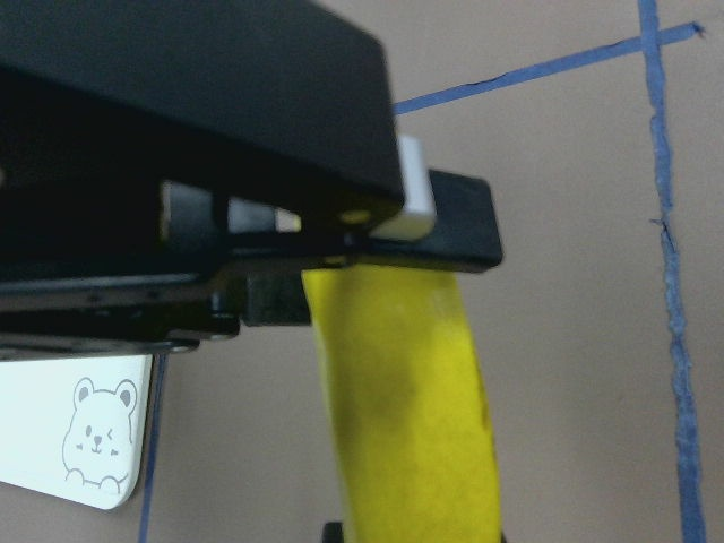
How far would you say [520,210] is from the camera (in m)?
0.322

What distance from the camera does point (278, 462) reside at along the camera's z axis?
1.249ft

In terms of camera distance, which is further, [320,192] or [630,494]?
[630,494]

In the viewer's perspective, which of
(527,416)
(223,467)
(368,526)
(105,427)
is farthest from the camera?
(105,427)

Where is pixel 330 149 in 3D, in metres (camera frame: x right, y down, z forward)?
(-0.004, -0.014, 0.062)

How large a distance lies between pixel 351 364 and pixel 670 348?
22.5 cm

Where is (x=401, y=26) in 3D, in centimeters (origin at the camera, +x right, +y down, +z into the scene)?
(2.9, -18.6, 40.1)

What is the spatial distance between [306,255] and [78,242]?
0.031 m

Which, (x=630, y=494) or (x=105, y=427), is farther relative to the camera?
(x=105, y=427)

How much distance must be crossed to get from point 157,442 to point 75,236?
1.417 feet

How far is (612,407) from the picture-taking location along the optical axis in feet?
0.904

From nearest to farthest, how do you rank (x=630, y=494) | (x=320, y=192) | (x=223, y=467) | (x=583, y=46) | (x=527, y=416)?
1. (x=320, y=192)
2. (x=630, y=494)
3. (x=527, y=416)
4. (x=583, y=46)
5. (x=223, y=467)

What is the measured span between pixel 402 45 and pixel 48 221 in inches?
14.59

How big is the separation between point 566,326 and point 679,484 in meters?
0.093

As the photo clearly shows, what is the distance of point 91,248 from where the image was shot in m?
0.072

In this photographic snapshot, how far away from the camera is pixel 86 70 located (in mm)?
46

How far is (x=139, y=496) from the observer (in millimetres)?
450

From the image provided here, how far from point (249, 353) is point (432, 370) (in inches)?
12.96

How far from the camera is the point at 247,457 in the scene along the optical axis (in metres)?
0.397

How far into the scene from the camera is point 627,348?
0.277 m

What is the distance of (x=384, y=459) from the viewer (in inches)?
4.13

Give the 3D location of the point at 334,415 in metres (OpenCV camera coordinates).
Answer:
(-0.006, 0.031, 0.112)

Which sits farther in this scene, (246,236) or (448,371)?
(448,371)
